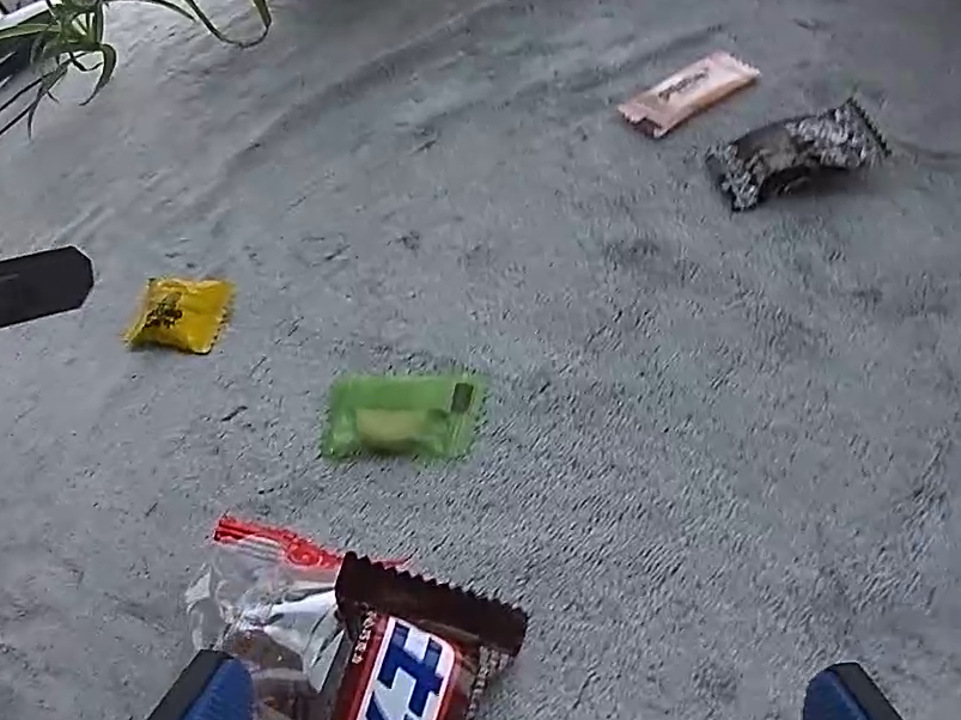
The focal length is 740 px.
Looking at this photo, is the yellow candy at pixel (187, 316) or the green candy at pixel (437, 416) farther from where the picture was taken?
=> yellow candy
